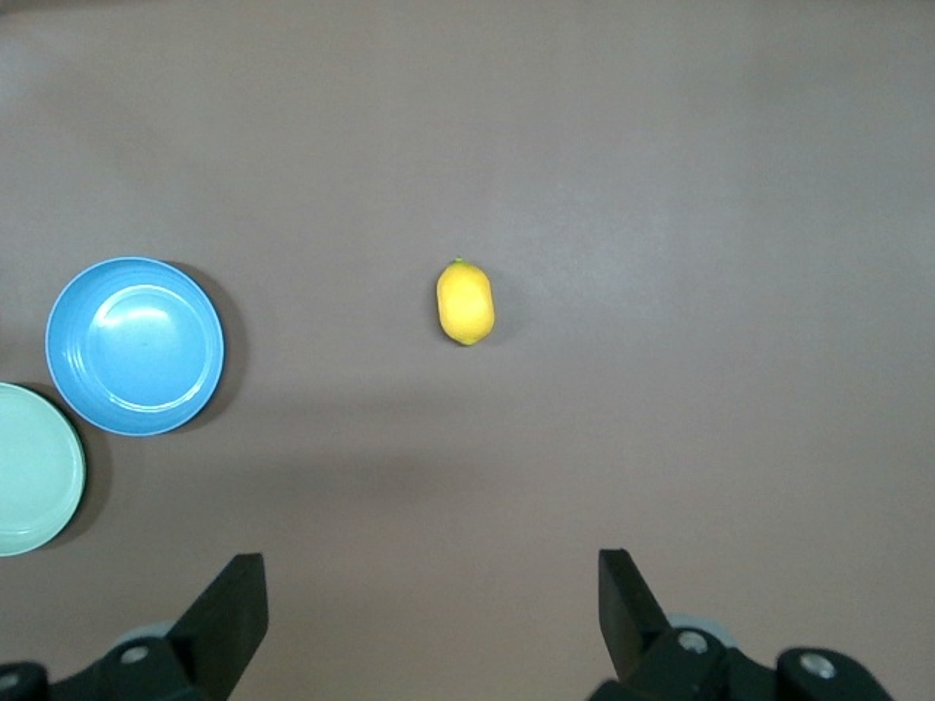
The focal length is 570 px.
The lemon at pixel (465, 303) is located 42 cm from the end effector's fingertips.
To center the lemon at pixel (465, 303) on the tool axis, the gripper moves 1 cm to the right and 6 cm up.
